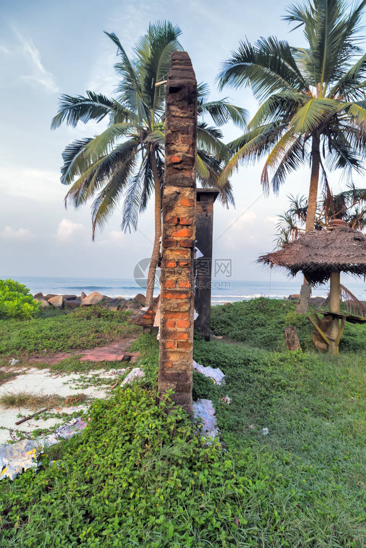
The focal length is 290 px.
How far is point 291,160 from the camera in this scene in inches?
408

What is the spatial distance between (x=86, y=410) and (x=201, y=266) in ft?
14.9

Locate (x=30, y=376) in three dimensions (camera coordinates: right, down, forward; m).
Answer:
(-2.73, 1.84, 5.20)

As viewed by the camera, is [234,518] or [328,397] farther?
[328,397]

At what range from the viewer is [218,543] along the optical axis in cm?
181

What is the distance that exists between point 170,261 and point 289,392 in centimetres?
296

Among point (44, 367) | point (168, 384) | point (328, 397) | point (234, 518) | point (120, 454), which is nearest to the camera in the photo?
point (234, 518)

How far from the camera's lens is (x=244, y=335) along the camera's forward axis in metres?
8.33

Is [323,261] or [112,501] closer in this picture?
[112,501]

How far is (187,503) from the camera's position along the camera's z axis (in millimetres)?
2004

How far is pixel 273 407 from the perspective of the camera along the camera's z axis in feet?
12.7

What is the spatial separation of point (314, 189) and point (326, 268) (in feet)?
13.6

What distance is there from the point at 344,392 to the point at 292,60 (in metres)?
10.1

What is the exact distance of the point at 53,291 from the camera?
33.3m

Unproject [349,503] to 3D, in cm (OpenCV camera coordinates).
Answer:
(123, 170, 214)

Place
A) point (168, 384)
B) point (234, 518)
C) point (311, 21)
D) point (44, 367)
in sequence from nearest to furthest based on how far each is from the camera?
point (234, 518)
point (168, 384)
point (44, 367)
point (311, 21)

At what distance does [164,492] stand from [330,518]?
1.16 meters

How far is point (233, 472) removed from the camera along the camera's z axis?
222 centimetres

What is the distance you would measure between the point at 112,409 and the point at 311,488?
185 cm

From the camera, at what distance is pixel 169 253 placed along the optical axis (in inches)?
119

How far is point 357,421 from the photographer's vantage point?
3.43 m

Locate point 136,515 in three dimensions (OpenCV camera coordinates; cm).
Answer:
(-32, 163, 196)

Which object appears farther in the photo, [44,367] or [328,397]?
[44,367]
